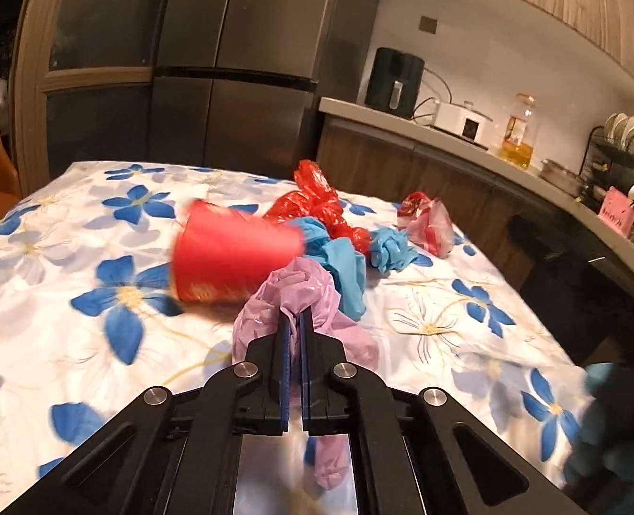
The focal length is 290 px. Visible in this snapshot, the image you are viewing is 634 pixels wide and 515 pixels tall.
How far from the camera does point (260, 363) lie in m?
0.087

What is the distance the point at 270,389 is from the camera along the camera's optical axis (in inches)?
3.02

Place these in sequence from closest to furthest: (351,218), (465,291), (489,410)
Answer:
(489,410), (465,291), (351,218)

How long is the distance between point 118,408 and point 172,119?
44.50 inches

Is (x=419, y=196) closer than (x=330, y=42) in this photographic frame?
Yes

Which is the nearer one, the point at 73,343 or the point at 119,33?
the point at 73,343

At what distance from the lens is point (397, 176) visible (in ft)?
2.987

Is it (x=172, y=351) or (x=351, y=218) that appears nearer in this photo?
(x=172, y=351)

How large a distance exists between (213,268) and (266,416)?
12.6 centimetres

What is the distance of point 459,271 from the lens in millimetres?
376

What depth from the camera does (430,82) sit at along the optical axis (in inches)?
44.95

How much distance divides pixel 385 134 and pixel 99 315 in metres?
0.909

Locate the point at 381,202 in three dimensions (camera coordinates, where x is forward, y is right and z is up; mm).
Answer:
(560, 129, 109)

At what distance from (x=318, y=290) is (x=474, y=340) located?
19.9 centimetres

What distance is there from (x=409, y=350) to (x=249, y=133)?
864 millimetres

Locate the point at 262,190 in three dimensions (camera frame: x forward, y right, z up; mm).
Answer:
(419, -81, 100)

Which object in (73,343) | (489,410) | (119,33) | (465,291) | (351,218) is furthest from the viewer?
(119,33)

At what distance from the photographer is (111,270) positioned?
192mm

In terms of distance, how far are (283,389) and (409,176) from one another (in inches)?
36.58

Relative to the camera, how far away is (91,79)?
65.4cm

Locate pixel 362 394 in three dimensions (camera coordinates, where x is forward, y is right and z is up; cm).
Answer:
(7.1, 1.3, -3.7)

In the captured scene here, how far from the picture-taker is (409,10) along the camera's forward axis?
0.994 m

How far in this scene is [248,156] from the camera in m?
0.913
